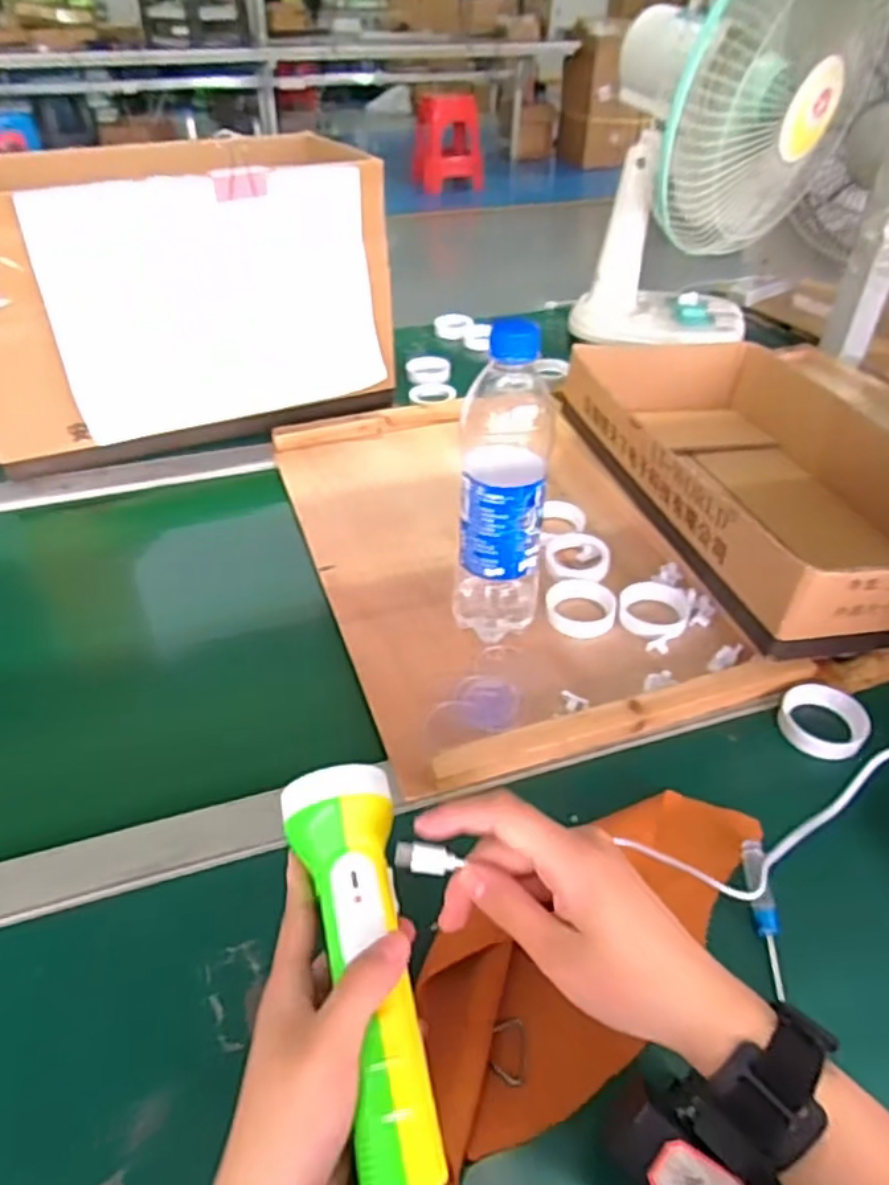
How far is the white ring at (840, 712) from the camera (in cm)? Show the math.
Edge pixels: (777, 723), (871, 723)
Real size ≈ 6.4 cm
Size in pixels = 871 - 777 = 94 px
Focal length ≈ 770 px
Depth = focal length × real size / size in pixels = 770 × 6.4 / 94 = 52.4 cm
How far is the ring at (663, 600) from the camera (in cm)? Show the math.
Edge pixels: (618, 610), (690, 610)
Real size ≈ 5.7 cm
Size in pixels = 690 - 618 = 72 px
Depth = focal length × real size / size in pixels = 770 × 5.7 / 72 = 61.0 cm
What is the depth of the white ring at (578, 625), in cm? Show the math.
Edge pixels: (545, 610), (616, 610)
Real size ≈ 5.6 cm
Size in pixels = 616 - 545 = 71 px
Depth = focal length × real size / size in pixels = 770 × 5.6 / 71 = 60.7 cm
